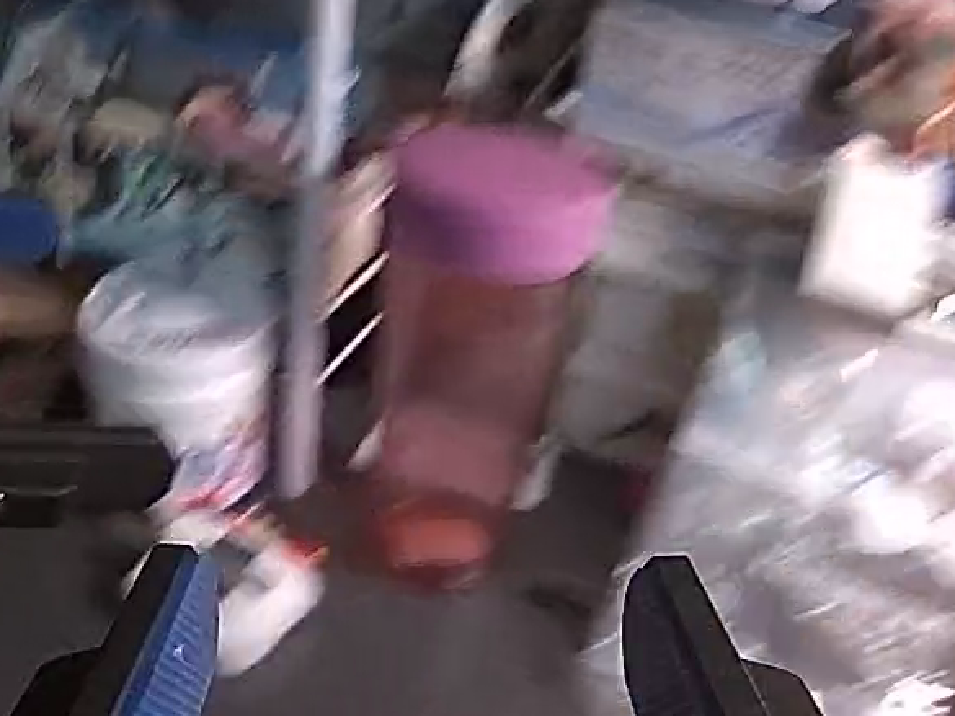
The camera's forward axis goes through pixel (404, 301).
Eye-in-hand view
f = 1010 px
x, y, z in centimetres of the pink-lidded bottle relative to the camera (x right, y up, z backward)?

(2.6, 3.1, -29.3)

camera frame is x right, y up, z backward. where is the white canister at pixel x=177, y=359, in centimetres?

(-7.8, -1.4, -34.0)

